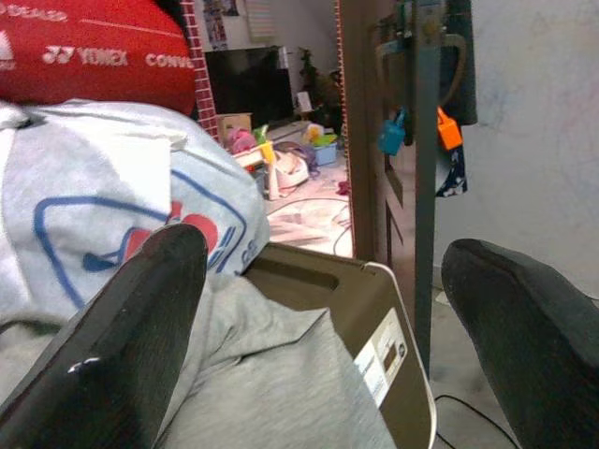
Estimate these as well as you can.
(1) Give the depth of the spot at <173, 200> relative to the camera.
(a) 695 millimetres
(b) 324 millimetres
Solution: b
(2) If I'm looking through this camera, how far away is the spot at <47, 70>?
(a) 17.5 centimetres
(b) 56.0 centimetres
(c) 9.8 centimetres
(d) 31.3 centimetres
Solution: d
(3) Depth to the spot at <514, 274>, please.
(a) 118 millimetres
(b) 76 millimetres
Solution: b
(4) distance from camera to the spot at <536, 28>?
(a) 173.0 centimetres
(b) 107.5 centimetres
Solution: b
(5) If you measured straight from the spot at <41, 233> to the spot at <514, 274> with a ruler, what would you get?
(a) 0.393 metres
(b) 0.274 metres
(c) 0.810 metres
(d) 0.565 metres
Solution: b
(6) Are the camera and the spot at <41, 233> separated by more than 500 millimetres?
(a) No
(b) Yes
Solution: a
